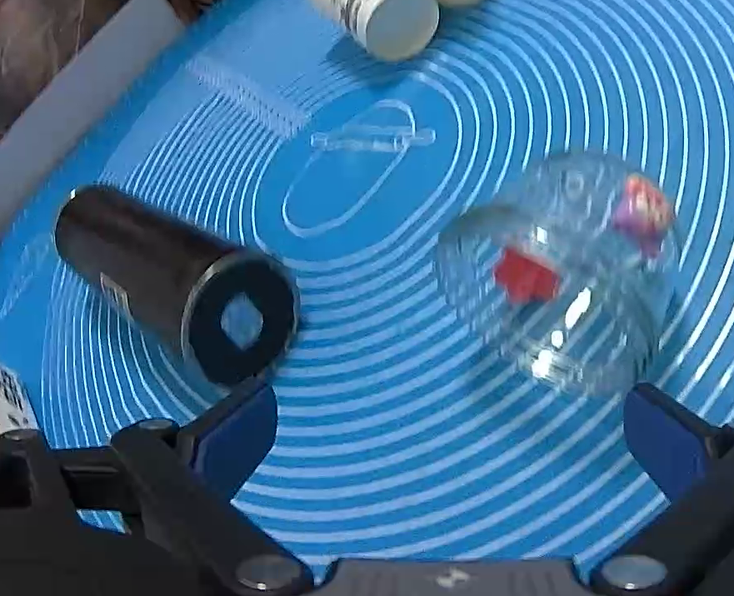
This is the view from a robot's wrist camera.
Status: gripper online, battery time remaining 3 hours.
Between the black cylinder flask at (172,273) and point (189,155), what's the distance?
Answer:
roughly 7.9 inches
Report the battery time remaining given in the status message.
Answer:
The battery time remaining is 3 hours.
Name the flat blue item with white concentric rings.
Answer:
A patterned blue mat.
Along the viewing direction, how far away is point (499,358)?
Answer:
roughly 9.9 inches
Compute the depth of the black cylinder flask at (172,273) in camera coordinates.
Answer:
roughly 10.9 inches
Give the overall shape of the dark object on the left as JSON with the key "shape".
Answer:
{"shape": "cylinder"}
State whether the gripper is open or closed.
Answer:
The gripper is open.
